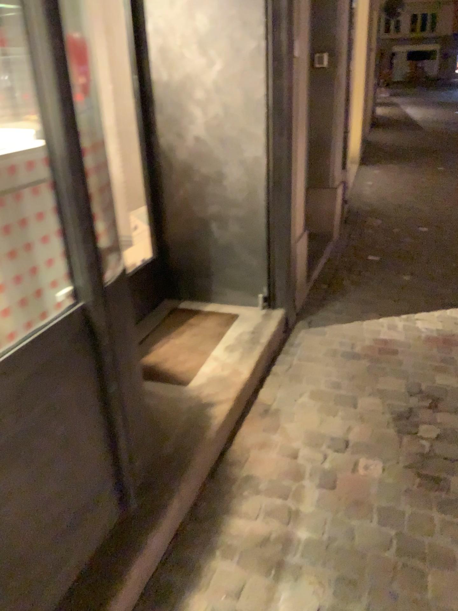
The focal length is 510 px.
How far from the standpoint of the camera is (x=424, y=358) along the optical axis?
257cm

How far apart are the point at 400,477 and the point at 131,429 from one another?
0.96m

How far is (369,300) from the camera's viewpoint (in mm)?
3221

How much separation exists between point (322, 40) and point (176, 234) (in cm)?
206

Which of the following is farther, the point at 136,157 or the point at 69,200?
the point at 136,157

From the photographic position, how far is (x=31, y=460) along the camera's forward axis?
1.14 m

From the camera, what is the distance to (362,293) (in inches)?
131

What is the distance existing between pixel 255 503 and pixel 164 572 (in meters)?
0.38

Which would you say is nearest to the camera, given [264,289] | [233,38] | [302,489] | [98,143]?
[302,489]

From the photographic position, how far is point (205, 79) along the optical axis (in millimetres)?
2426

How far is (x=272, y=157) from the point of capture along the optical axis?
2.52 meters

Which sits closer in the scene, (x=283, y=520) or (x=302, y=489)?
(x=283, y=520)

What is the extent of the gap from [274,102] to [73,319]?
1643mm

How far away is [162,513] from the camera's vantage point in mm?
1554

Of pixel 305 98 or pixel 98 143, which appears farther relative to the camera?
pixel 305 98

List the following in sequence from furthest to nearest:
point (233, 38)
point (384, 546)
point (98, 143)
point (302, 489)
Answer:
point (98, 143) > point (233, 38) > point (302, 489) > point (384, 546)

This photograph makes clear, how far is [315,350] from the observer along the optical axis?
265 centimetres

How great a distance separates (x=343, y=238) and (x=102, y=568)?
3.61 meters

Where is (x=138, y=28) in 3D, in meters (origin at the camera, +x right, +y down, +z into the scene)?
(-0.43, -1.28, 2.43)

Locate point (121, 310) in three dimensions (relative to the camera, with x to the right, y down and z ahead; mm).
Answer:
(-319, 34, 1532)

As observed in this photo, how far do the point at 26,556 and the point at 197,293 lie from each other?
189 centimetres

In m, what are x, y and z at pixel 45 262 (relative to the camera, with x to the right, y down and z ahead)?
(-0.51, -0.10, 1.44)

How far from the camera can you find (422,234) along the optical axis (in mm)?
4555
